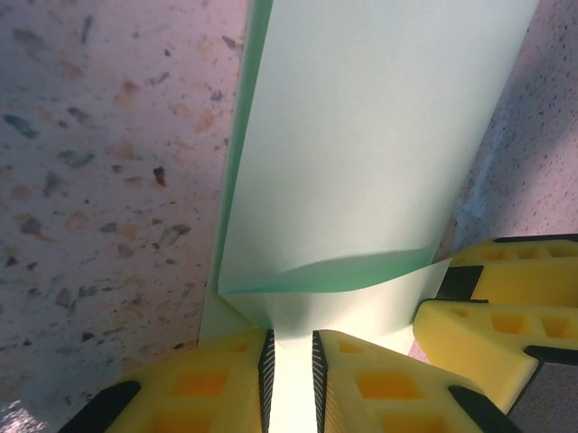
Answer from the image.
Operator: What's the camera's distance to the spot at pixel (302, 55)?
Robot: roughly 6.8 centimetres
Operator: What is the Euclidean distance between the spot at pixel (434, 120) and the spot at pixel (212, 334)?
Robot: roughly 8.5 centimetres
Operator: Is it the spot at pixel (183, 168) or the spot at pixel (382, 146) that's farther from the camera?
Robot: the spot at pixel (382, 146)
Operator: please estimate depth for the spot at pixel (324, 105)
Robot: roughly 7.6 centimetres
Operator: The spot at pixel (265, 98) is less than 4 centimetres from camera, true?
Robot: no
Operator: Checking: how far is the spot at pixel (382, 146) from the spot at pixel (265, 98)?
Robot: roughly 3.8 centimetres
Operator: What's the depth of the spot at pixel (212, 334) in this frame?
Robot: roughly 8.4 centimetres
